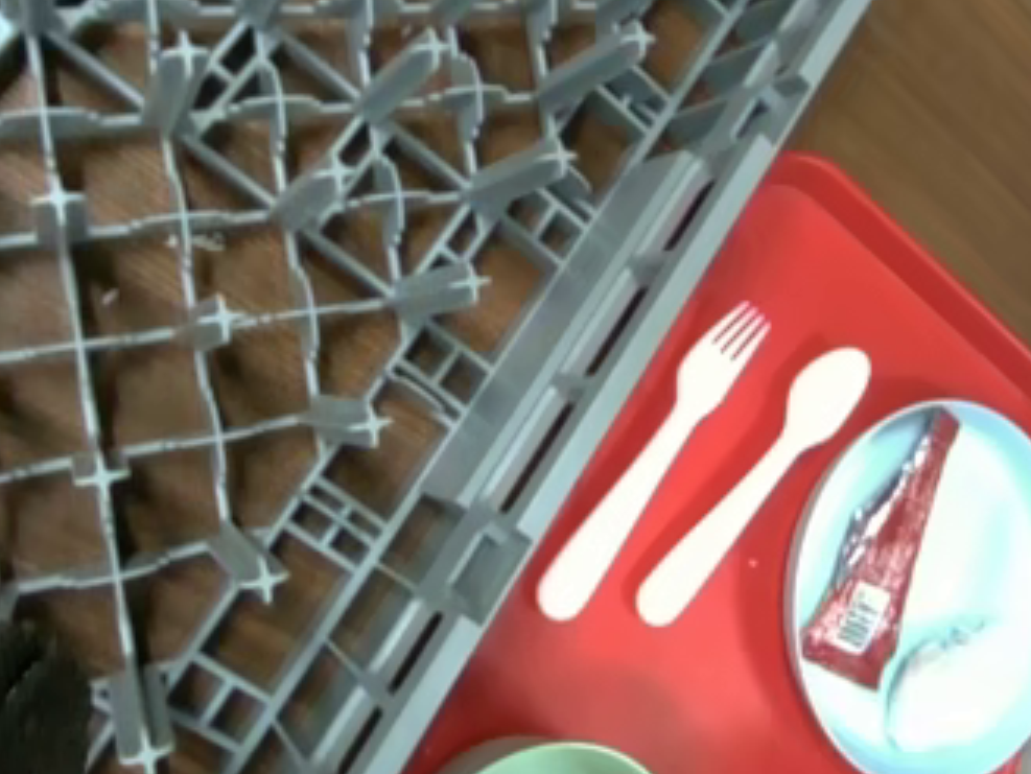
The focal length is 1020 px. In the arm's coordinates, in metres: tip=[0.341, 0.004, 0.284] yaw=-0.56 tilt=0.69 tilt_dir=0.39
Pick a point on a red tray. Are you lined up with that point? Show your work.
Red tray: at (678, 694)
Spot straight below the gripper: (210, 475)
Gap right in the image ≈ 0.196 m
Gap up in the image ≈ -0.098 m
Image right, in the arm's axes = (cos(yaw), sin(yaw)) = (cos(-0.56), sin(-0.56)) = (0.847, -0.531)
Image up, in the arm's axes = (-sin(yaw), cos(yaw)) = (0.531, 0.847)
Move = gap right · image right + gap up · image up = 0.196 · (0.847, -0.531) + (-0.098) · (0.531, 0.847) = (0.114, -0.187) m
Goal = tip + move = (0.341, 0.004) + (0.114, -0.187) = (0.455, -0.183) m
Distance to move = √(0.114² + (-0.187)²) = 0.219 m
Lined up (within 0.02 m)? 0.219 ≥ 0.02, so no
